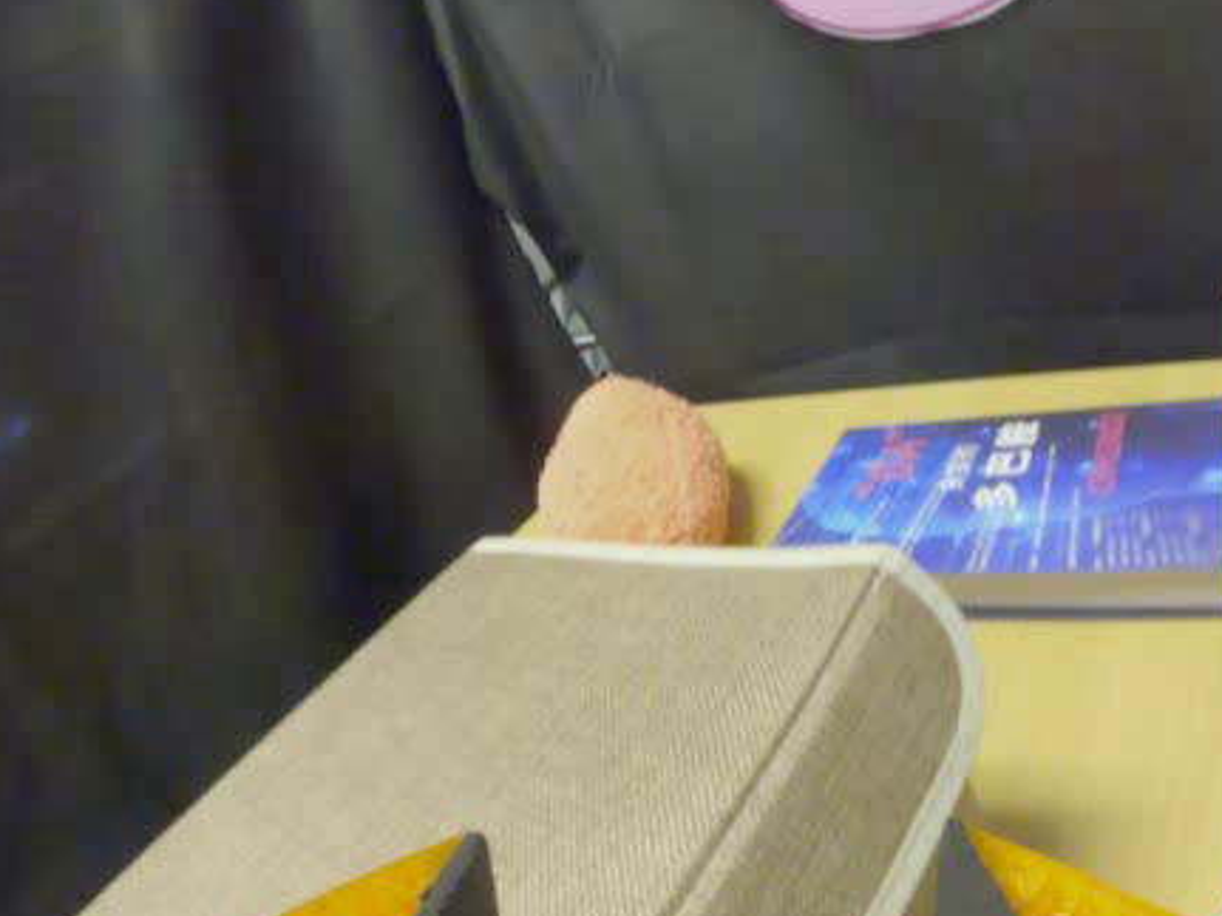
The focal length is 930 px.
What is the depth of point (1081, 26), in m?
0.58
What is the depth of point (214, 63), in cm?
65.1
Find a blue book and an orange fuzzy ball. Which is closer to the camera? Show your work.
Blue book: at (1070, 506), depth ~ 47.3 cm
Orange fuzzy ball: at (630, 492), depth ~ 57.9 cm
Depths: 47.3 < 57.9
Answer: blue book
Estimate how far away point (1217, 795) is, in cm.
32.1
